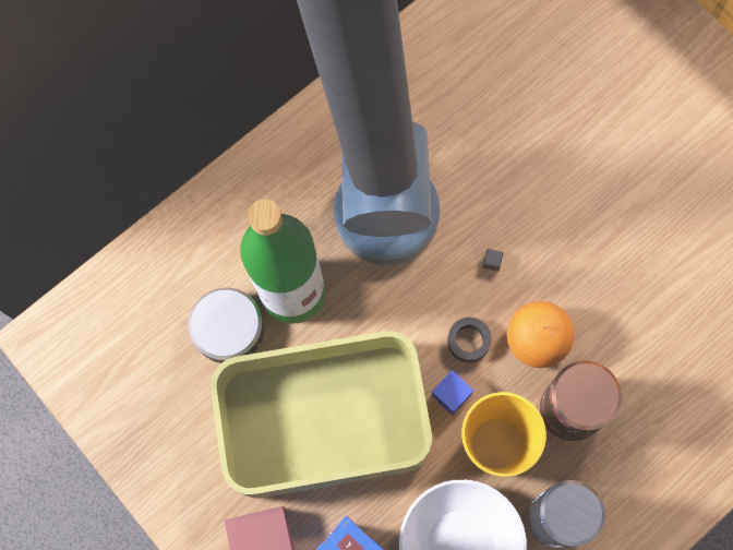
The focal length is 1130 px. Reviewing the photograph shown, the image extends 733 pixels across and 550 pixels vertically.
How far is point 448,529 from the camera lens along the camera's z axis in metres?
1.26

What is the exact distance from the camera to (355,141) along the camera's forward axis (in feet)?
3.39

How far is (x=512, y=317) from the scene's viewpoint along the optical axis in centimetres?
128.3

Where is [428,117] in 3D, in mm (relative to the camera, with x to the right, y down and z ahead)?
(76, -194, 1391)

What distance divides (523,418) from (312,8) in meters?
0.60

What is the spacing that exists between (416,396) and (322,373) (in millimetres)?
112

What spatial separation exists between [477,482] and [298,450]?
20.7 centimetres

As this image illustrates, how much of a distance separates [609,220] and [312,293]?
37.5 cm

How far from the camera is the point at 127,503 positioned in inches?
50.46

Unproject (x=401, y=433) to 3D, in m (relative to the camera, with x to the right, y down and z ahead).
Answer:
(0.040, 0.181, 1.290)

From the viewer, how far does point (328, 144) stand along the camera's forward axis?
1.39 metres

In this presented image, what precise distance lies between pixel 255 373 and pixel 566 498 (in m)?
0.39

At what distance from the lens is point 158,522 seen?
127.6 cm

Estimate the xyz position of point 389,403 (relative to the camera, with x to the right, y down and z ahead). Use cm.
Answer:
(2.7, 14.7, 129.9)

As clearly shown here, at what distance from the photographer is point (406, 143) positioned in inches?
42.39

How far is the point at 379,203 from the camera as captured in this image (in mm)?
1176

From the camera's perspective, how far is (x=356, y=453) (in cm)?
128.6
